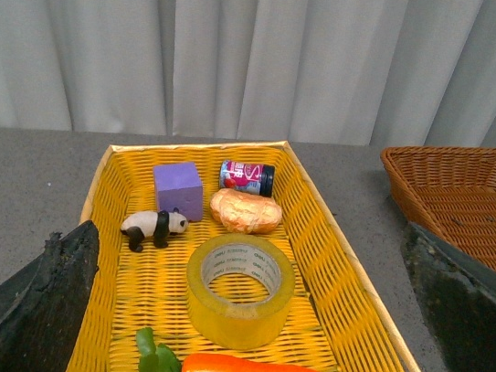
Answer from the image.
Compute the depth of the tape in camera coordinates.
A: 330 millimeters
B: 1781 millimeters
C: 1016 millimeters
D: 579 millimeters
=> A: 330 millimeters
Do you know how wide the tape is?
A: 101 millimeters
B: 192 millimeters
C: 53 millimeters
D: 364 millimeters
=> A: 101 millimeters
